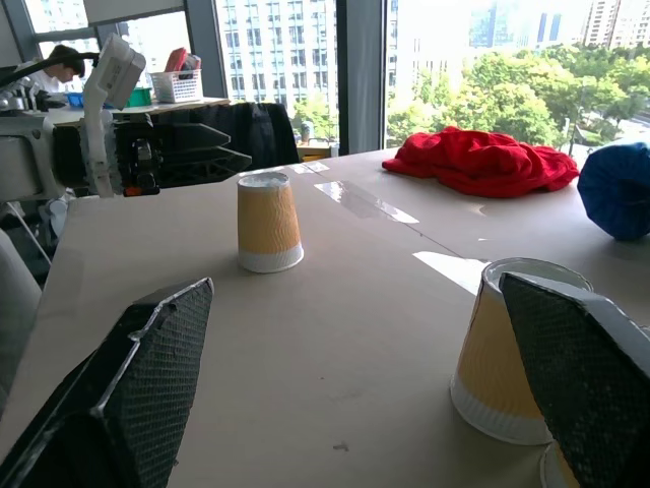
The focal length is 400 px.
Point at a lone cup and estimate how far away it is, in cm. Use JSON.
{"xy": [270, 223], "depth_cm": 37.1}
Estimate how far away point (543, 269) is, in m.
0.215
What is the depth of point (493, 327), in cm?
21.3
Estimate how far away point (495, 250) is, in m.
0.407
